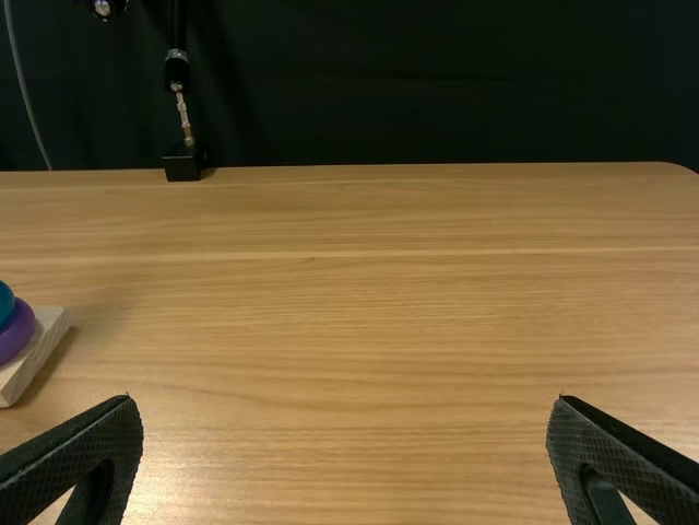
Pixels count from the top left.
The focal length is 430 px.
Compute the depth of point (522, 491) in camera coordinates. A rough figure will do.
23 cm
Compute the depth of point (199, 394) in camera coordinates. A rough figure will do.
28 cm
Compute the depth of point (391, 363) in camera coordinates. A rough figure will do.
30 cm
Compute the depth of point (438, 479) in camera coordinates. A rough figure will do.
23 cm
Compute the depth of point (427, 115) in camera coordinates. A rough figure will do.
66 cm
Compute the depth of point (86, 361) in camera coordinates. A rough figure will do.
31 cm
